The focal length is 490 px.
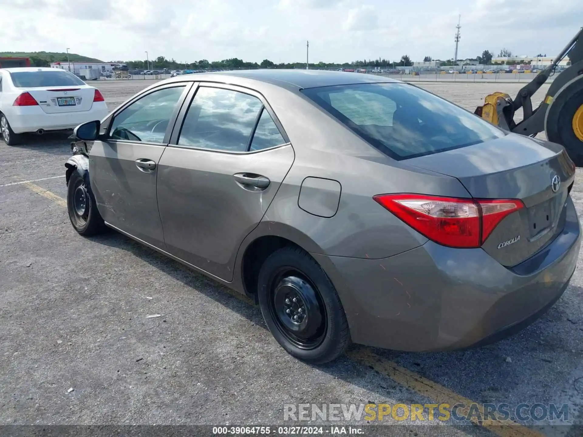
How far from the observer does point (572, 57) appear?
7.82m

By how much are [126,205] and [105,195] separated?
40 centimetres

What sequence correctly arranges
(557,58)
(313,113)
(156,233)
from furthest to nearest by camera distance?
(557,58), (156,233), (313,113)

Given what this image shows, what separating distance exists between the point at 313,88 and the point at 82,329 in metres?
2.24

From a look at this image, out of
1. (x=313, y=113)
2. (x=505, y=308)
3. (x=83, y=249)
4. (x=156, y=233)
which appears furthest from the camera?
(x=83, y=249)

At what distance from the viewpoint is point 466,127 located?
3.04 meters

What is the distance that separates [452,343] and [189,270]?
2.55m

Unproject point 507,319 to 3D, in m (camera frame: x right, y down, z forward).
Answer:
(1.03, 0.48, 2.31)

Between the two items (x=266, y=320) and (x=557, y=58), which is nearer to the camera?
(x=266, y=320)

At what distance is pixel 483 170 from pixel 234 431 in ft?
5.76

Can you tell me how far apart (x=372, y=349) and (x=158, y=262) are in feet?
7.35

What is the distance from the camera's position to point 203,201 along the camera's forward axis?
3.20 m

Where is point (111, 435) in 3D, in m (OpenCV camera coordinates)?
(-0.88, 1.06, 2.38)

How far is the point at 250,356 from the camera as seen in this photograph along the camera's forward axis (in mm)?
2986

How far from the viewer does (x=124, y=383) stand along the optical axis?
9.07 feet

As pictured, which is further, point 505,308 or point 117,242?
point 117,242

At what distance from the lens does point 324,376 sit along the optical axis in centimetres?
278

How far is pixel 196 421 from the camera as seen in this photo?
2.45 metres

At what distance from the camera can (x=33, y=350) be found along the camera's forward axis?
3100 millimetres

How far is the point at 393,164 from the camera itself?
2.38 meters

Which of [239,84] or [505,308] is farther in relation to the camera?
[239,84]

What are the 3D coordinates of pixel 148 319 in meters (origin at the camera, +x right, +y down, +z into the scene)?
(-1.02, 0.72, 3.46)

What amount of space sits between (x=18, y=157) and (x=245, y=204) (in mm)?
8214
